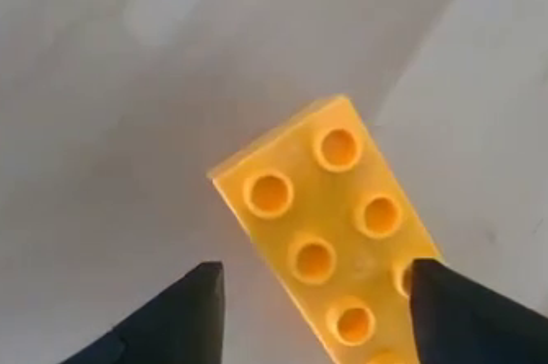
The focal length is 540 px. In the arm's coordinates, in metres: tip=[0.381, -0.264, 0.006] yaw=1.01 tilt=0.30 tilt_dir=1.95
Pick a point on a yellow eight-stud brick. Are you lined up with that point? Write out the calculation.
Yellow eight-stud brick: pixel (336, 248)
Where the gripper would land: (314, 298)
Gap right in the image ≈ 0.005 m
Gap up in the image ≈ 0.011 m
Image right, in the arm's axes = (cos(yaw), sin(yaw)) = (cos(1.01), sin(1.01)) = (0.532, 0.847)
Image up, in the arm's axes = (-sin(yaw), cos(yaw)) = (-0.847, 0.532)
Move = gap right × image right + gap up × image up = 0.005 × (0.532, 0.847) + 0.011 × (-0.847, 0.532) = (-0.007, 0.010) m
New position = tip + move = (0.381, -0.264) + (-0.007, 0.010) = (0.374, -0.254) m
Distance to move = √((-0.007)² + 0.010²) = 0.012 m
Lined up (within 0.02 m)? 0.012 < 0.02, so yes
